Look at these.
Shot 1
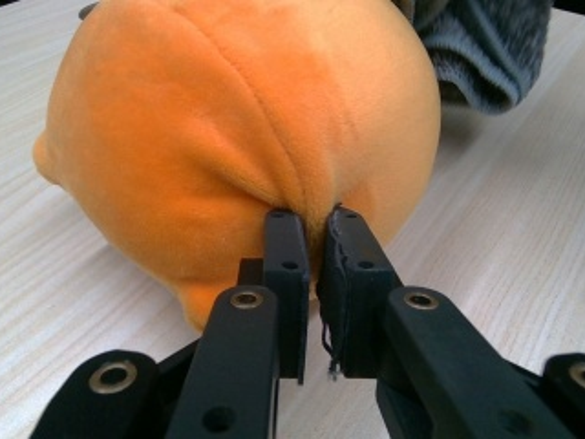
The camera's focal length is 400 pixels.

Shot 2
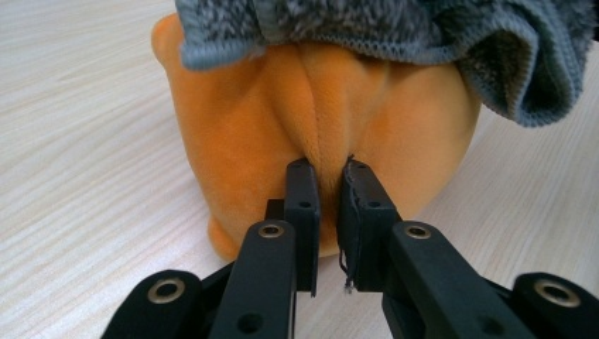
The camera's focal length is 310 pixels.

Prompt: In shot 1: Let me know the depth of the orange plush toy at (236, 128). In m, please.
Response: ~0.090 m

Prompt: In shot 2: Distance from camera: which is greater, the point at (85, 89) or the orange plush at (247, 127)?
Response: the point at (85, 89)

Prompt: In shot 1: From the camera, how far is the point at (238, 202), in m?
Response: ~0.098 m

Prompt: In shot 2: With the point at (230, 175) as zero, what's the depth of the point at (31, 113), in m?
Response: ~0.092 m

